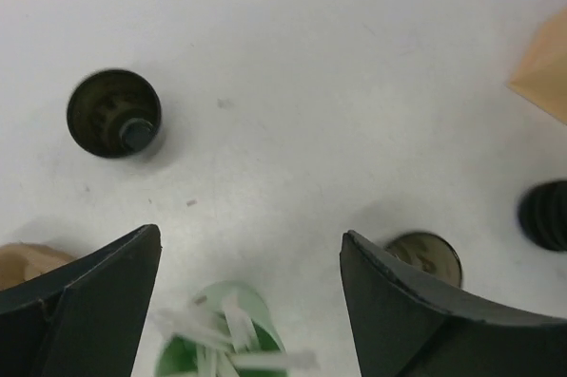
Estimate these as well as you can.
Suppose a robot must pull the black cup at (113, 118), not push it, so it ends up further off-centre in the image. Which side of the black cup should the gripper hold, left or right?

Left

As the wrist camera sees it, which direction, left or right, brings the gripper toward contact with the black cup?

Left

